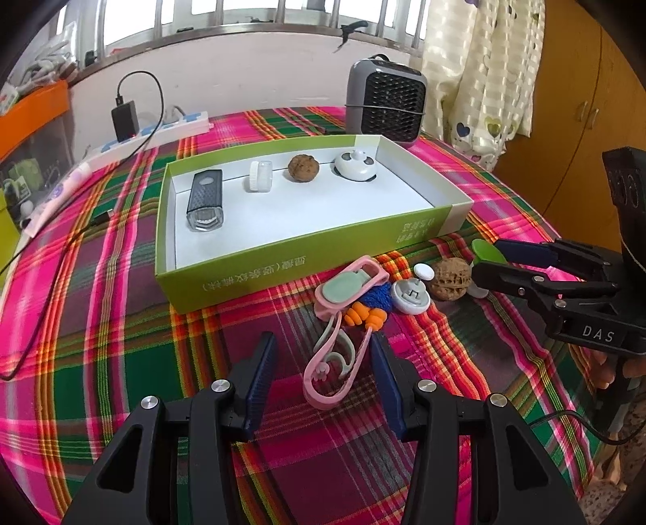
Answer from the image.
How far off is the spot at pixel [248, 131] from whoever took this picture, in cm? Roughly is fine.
33 cm
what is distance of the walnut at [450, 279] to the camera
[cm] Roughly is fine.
14 cm
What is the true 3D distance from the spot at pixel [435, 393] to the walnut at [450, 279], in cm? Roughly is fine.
9 cm
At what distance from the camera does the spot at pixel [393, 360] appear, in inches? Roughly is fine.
4 in
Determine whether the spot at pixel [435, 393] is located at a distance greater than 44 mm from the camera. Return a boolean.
true
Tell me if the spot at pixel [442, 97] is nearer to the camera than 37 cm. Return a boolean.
false
